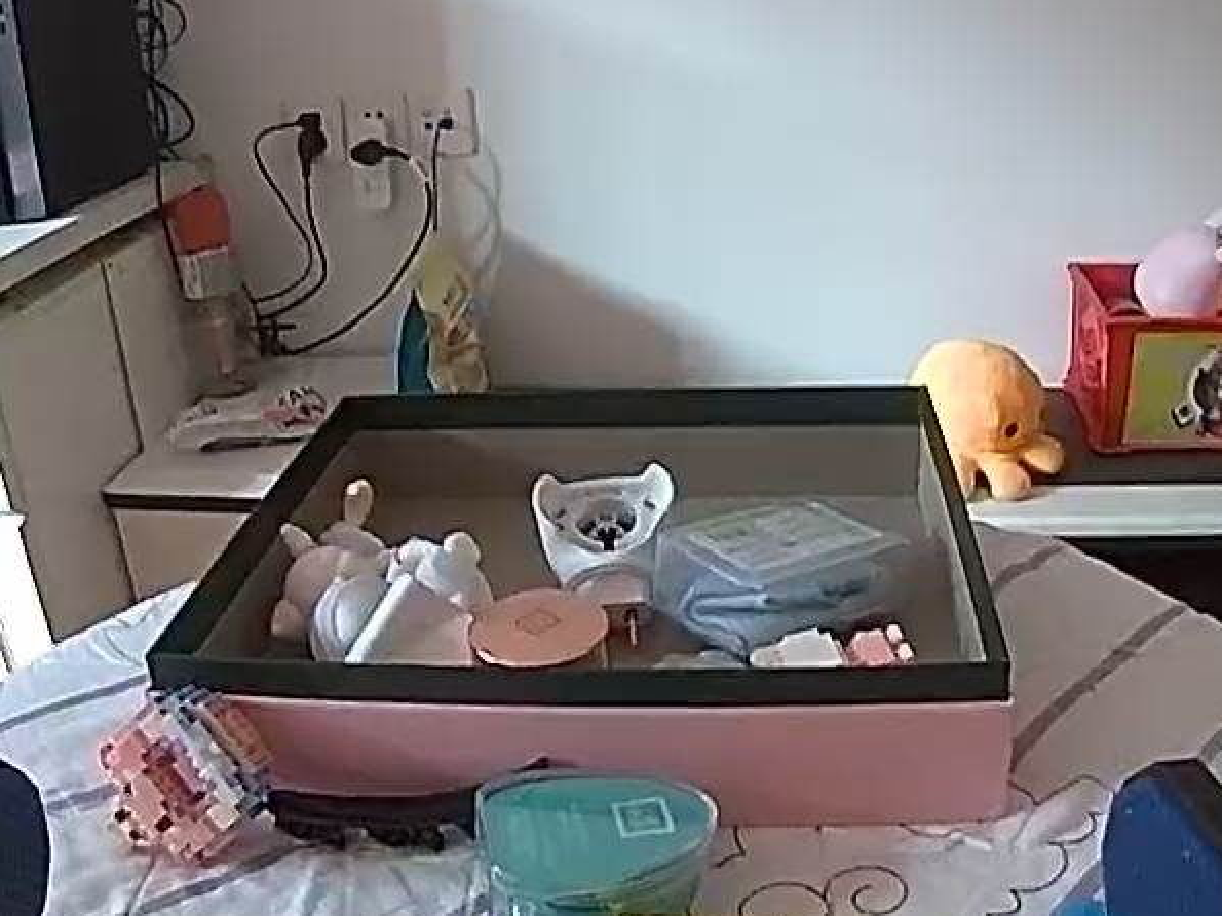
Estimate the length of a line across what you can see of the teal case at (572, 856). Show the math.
Actual span ≈ 6.5 cm
Endpoints: (481, 853), (709, 863)
Span in the image = sqrt((709 - 481)^2 + (863 - 853)^2) = 228 px
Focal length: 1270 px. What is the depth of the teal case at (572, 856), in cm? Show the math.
Distance from the camera = focal length * actual span / span in the image = 1270 * 6.5 / 228 = 36.2 cm
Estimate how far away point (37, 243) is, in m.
1.246
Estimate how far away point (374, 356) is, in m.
1.599
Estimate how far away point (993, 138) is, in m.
1.430
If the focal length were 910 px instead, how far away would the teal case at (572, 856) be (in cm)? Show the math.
Distance from the camera = focal length * actual span / span in the image = 910 * 6.5 / 228 = 25.9 cm
